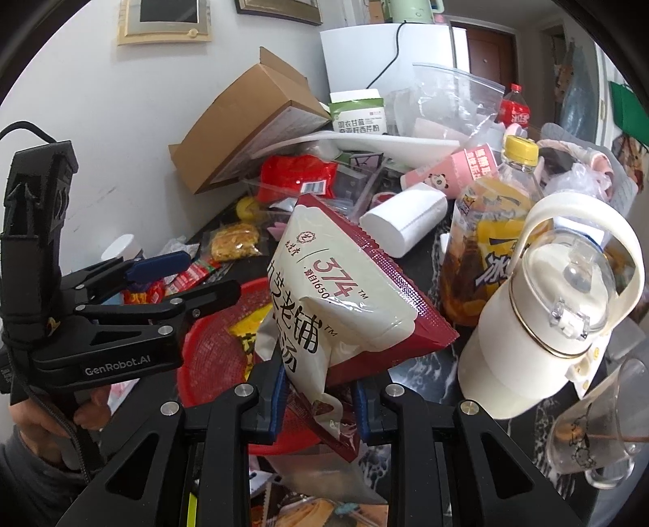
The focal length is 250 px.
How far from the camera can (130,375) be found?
3.11 inches

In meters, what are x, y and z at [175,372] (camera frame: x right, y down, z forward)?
(-0.177, 0.117, 0.254)

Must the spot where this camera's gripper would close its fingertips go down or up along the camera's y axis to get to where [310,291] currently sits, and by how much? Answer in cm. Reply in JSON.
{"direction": "up", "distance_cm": 3.2}

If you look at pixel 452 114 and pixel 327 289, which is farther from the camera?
pixel 452 114

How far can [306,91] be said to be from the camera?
36.8 cm

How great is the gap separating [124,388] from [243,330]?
0.21m

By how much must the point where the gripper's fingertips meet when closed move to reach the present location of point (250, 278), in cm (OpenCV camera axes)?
(-10.3, -3.4, 22.7)

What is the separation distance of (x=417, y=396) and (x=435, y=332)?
0.075 ft

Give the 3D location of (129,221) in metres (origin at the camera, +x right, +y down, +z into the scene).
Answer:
(-0.348, -0.101, 0.351)

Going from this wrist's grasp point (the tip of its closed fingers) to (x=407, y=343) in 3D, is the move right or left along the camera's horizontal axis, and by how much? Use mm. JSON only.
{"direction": "right", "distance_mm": 25}

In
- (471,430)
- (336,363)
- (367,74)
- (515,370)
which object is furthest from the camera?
(367,74)

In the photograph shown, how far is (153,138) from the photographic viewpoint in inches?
13.41

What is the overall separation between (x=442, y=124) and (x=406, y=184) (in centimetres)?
16.4

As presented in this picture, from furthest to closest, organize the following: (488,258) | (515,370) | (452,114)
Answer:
(452,114) → (488,258) → (515,370)

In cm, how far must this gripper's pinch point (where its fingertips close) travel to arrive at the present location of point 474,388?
14.5

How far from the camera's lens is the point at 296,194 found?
38.2 cm

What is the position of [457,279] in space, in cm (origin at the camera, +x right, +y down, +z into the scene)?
(13.1, 0.2, 21.1)

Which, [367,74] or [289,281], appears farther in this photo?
[367,74]

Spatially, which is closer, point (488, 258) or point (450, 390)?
point (488, 258)

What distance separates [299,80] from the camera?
370 mm

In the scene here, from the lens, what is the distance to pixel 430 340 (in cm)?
6.7

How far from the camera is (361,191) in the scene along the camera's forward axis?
377 millimetres

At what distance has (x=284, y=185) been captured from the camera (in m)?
0.40

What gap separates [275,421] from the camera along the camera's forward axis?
67 mm

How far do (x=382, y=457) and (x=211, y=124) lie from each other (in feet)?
1.52

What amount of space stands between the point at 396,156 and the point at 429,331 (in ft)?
1.46

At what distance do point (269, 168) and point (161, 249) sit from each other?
269 mm
